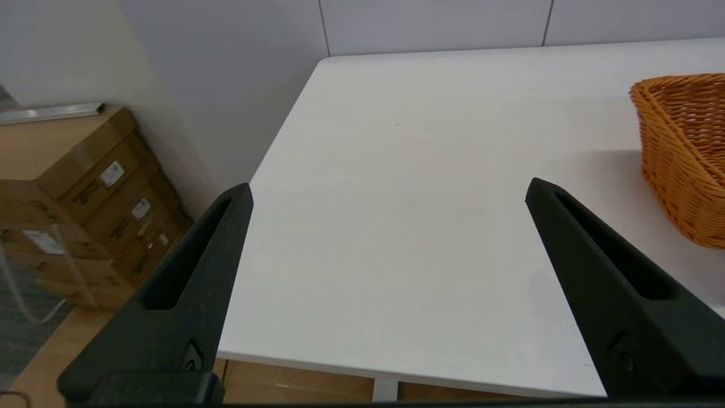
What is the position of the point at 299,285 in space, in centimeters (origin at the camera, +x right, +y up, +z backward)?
(-6.6, -7.3, -35.2)

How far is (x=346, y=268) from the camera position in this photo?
35.9 centimetres

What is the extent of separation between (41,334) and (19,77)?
80.7 centimetres

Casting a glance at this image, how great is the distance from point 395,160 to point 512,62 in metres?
0.33

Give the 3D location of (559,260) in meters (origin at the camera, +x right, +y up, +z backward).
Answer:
(0.055, -0.015, -0.105)

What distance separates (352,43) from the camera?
27.96 inches

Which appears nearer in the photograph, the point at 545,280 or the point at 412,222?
the point at 545,280

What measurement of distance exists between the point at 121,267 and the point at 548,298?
3.590 ft

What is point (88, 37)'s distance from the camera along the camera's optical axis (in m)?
0.84

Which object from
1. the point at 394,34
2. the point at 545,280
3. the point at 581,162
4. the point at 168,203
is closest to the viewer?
the point at 545,280

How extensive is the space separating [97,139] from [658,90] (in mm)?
1103

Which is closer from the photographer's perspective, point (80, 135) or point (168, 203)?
point (80, 135)

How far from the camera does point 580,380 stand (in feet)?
0.88

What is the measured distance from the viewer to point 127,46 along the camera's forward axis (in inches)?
32.78

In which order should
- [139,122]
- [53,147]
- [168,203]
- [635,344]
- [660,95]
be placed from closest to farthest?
1. [635,344]
2. [660,95]
3. [53,147]
4. [139,122]
5. [168,203]

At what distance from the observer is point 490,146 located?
1.544 ft

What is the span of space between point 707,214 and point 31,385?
61.99 inches

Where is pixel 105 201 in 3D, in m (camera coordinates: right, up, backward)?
(-0.678, 0.020, -0.936)

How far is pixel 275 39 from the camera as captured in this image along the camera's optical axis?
0.73 meters

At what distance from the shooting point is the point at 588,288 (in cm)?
9.1

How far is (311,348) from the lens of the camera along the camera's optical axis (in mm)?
306

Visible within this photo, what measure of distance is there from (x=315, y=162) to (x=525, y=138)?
0.908ft

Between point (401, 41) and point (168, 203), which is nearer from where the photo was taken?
point (401, 41)
